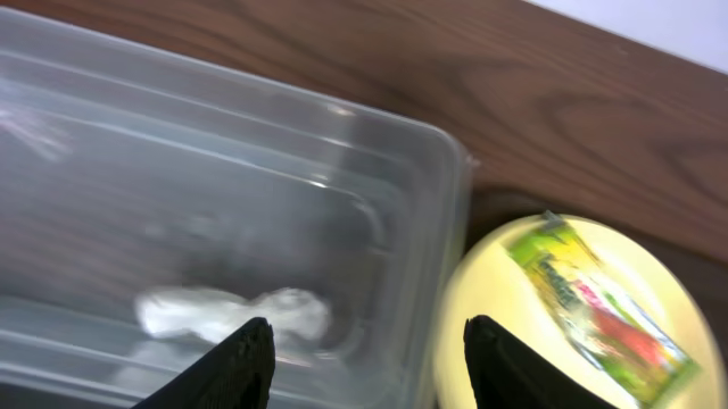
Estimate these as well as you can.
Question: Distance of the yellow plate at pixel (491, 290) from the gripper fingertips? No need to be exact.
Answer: 17 centimetres

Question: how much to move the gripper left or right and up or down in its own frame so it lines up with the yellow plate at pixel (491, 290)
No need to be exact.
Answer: 8 centimetres right, 9 centimetres down

